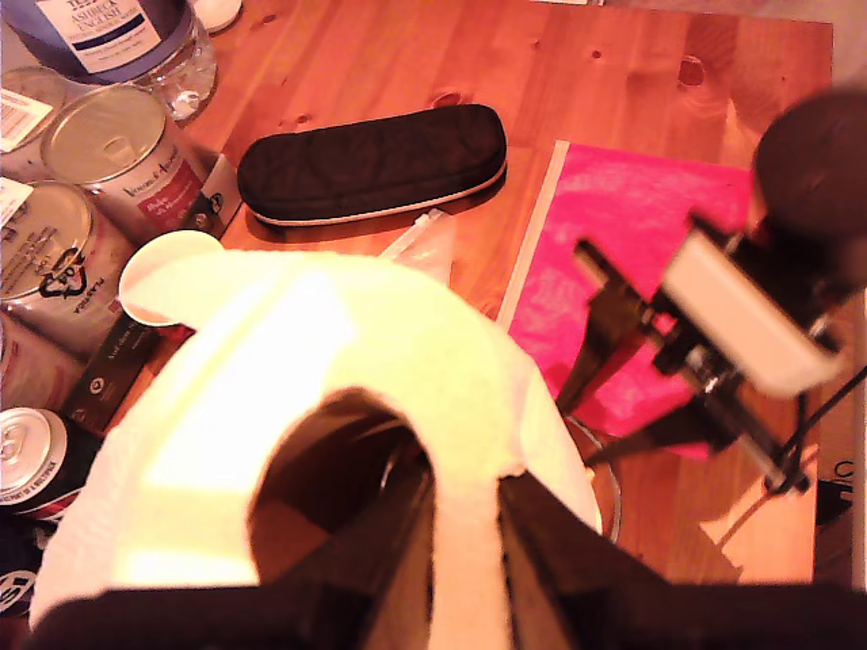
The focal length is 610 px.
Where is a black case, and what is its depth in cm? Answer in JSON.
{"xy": [373, 163], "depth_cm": 52.6}
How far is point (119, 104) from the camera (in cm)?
48.6
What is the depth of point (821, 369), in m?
0.22
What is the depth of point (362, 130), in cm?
54.1
